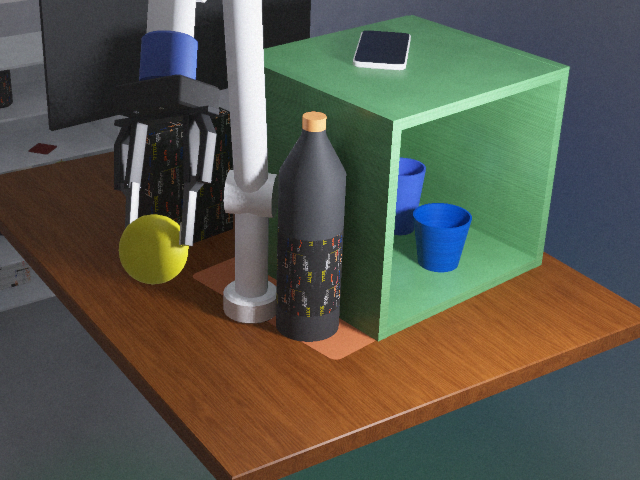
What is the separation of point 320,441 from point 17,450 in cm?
150.0

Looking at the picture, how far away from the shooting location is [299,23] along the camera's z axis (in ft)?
6.721

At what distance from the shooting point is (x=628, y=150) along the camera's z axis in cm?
441.7

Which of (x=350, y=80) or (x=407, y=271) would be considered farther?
(x=407, y=271)

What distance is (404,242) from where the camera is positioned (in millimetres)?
1782

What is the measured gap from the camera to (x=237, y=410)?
140.1 cm

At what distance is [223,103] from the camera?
2.940m

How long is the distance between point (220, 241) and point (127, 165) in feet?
2.279

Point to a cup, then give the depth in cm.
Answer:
(437, 241), 166.6 cm

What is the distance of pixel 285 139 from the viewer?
5.180ft

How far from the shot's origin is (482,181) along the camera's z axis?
1788 millimetres

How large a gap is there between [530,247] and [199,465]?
1.178 metres

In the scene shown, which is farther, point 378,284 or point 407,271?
point 407,271

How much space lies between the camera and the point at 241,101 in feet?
4.608

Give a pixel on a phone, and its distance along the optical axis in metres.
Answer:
[382, 50], 1.627 metres

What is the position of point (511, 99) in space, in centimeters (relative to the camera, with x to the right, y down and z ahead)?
(28.6, -21.0, 169.5)

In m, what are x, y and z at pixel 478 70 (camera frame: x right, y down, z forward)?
(0.222, -0.237, 1.588)

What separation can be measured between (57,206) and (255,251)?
0.497m

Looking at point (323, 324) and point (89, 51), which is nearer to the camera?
point (323, 324)
